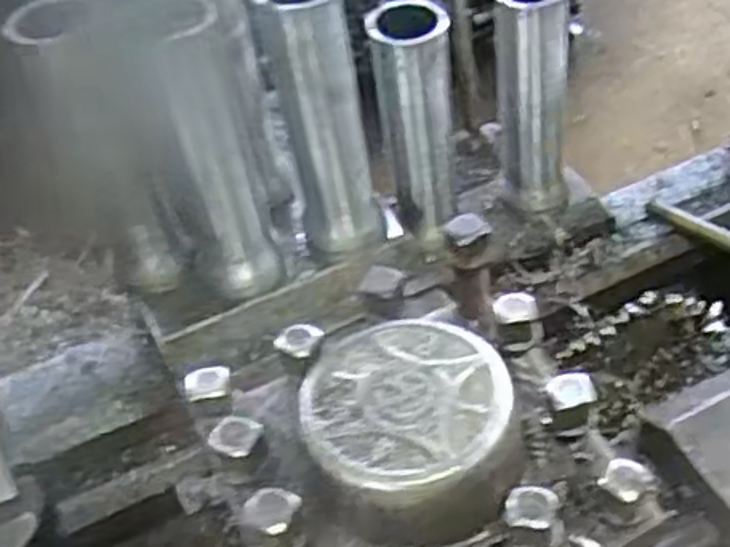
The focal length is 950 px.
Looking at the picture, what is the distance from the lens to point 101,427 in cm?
67.9

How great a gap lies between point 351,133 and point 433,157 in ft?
0.286

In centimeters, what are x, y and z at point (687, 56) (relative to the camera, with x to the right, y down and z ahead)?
(77.6, -52.5, 223.5)

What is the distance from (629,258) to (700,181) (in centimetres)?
11.5

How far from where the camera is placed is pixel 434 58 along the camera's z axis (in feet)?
2.048

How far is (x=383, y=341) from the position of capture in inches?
15.60

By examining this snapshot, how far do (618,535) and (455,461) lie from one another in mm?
78

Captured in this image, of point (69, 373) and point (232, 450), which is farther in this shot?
point (69, 373)

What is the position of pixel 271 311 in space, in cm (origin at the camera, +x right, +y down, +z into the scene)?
(-6.1, 2.5, 65.2)

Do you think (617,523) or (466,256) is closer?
(617,523)

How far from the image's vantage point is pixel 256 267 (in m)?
0.660

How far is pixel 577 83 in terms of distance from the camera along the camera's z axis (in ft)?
7.731

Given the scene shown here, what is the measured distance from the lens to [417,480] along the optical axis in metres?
0.351

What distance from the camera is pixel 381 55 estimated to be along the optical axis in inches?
24.88

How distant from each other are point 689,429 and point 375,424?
0.201m

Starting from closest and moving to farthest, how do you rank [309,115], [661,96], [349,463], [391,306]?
[349,463] < [391,306] < [309,115] < [661,96]

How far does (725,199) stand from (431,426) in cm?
52.3

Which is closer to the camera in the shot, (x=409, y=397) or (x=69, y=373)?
(x=409, y=397)

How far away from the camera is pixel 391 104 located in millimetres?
655

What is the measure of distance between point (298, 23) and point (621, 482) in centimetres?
32.8

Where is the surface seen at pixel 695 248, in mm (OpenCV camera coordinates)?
(267, -21, 745)

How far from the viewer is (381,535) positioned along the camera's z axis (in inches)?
14.34

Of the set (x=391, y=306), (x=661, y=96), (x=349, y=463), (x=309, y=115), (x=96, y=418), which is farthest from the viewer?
(x=661, y=96)
